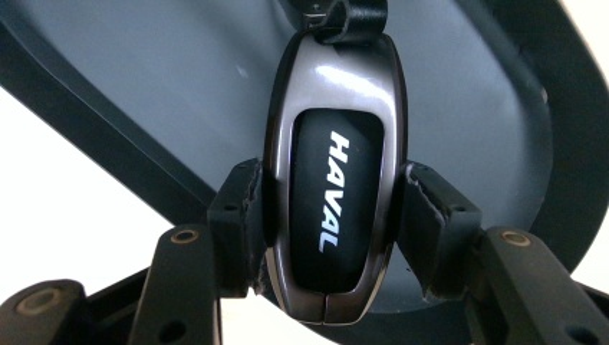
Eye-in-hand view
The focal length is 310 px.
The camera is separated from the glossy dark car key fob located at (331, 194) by 8.3 cm.
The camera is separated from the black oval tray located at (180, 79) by 13.5 cm.
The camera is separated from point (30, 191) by 14.2 cm.
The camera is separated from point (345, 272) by 8.8 cm.
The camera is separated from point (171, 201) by 13.2 cm.
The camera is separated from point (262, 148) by 14.5 cm.
